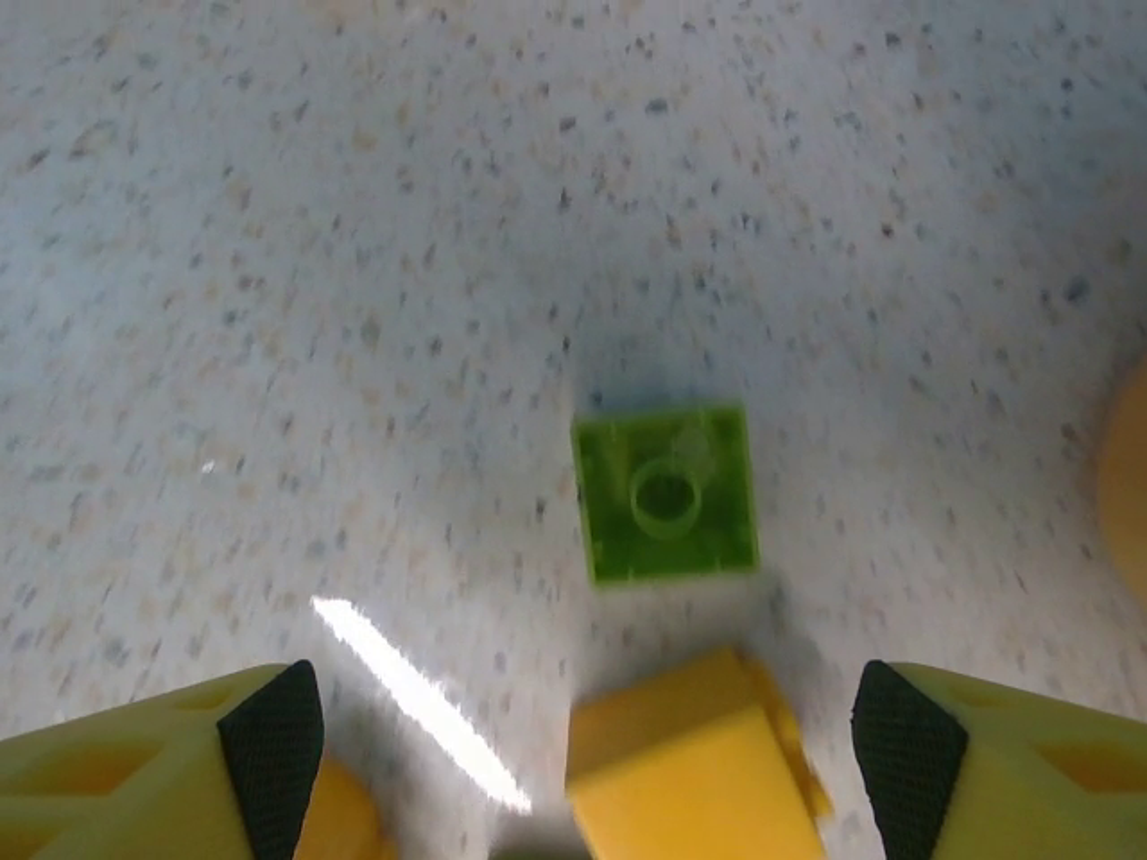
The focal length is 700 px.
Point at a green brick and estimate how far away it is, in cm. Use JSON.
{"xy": [664, 475], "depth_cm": 12.9}
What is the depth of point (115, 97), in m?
0.147
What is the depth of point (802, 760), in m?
0.126
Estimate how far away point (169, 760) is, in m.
0.065
